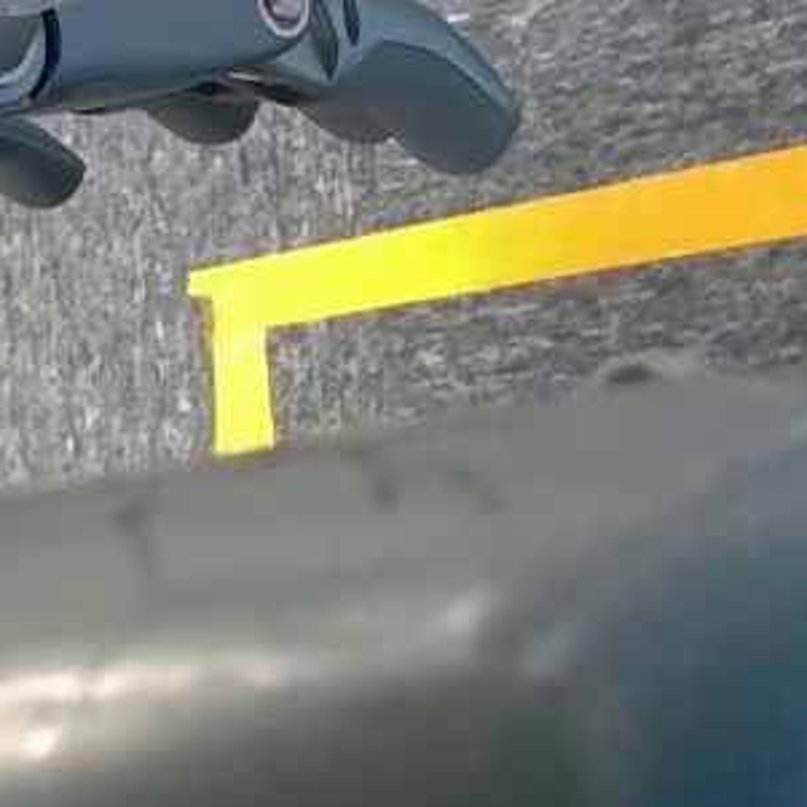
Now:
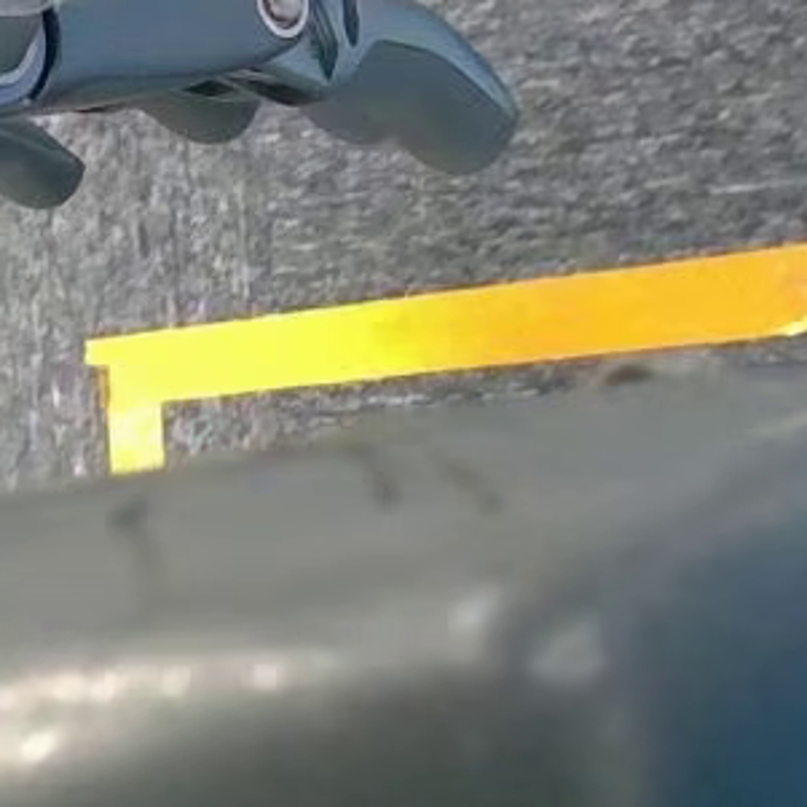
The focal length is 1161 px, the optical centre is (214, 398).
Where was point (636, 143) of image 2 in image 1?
[755, 27]
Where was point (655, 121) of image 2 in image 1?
[775, 3]
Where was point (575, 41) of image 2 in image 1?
out of view
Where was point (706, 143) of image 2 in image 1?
out of view
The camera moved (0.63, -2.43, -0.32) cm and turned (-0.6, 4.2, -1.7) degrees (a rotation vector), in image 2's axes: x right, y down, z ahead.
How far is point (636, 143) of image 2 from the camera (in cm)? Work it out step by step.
Same point in image 1: (755, 27)
Lens distortion: small
With the camera's turn undone = (755, 27) rotated by (0.6, -4.2, 1.7) degrees = (667, 40)
Parallax in y = 40 - 143 = -103 px
Pixels from centre = 40 - 398 = -358 px
Depth = (focal length * move down - pixels from centre * move ahead) / parallax = (1161 * (-2.43) - (-358) * (-0.32)) / (-103) = (-2821.23 - 114.56) / (-103) = -2935.79 / (-103) = 28.5 cm
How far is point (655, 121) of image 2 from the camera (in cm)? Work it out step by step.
Same point in image 1: (775, 3)
Lens distortion: small
With the camera's turn undone = (775, 3) rotated by (0.6, -4.2, 1.7) degrees = (686, 17)
Parallax in y = 17 - 121 = -104 px
Pixels from centre = 17 - 398 = -381 px
Depth = (focal length * move down - pixels from centre * move ahead) / parallax = (1161 * (-2.43) - (-381) * (-0.32)) / (-104) = (-2821.23 - 121.92) / (-104) = -2943.15 / (-104) = 28.3 cm
